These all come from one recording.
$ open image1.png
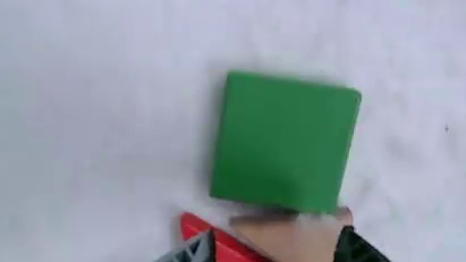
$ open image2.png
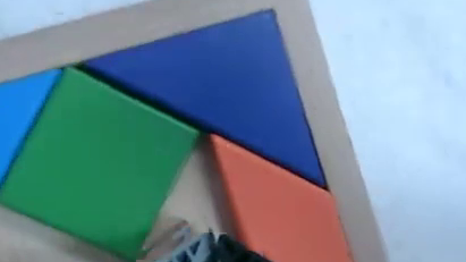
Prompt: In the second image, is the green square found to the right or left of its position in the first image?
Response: left

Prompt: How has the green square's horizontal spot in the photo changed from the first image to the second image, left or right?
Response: left

